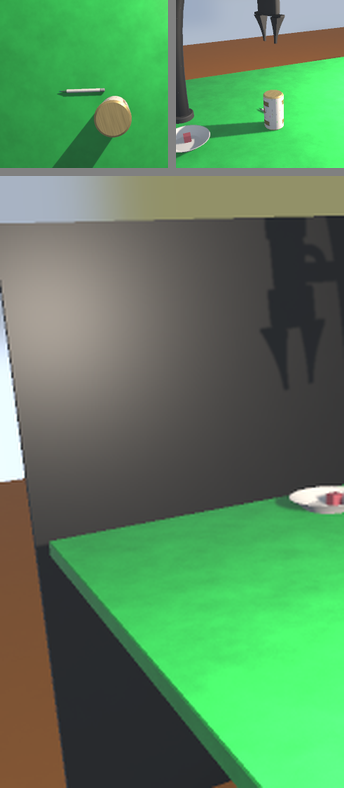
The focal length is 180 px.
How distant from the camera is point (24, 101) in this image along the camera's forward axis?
0.467 m

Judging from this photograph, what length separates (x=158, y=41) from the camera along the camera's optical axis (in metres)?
0.401

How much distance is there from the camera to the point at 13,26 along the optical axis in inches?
18.59

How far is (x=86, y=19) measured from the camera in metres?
0.437

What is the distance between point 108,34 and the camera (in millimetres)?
426

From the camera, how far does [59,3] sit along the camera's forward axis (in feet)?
1.475

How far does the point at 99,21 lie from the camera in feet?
1.411

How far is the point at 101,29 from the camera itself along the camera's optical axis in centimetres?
42.9

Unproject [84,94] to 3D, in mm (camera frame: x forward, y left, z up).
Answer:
(437, -4, -26)

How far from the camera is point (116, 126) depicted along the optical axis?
0.300m
